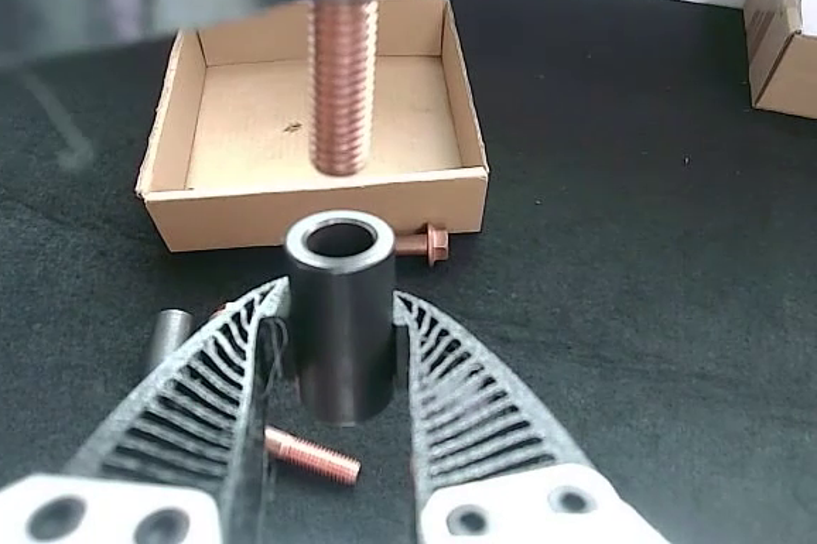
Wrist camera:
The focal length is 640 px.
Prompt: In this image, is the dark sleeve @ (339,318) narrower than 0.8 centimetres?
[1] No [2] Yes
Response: [1] No

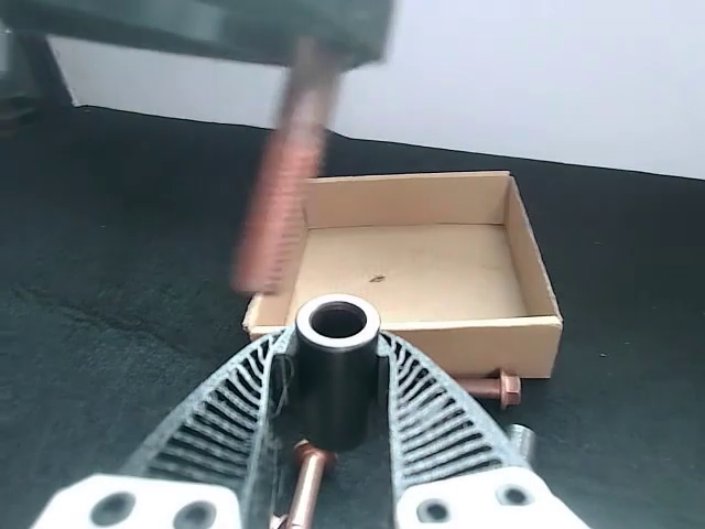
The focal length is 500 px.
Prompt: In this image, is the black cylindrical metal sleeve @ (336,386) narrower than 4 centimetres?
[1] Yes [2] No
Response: [1] Yes

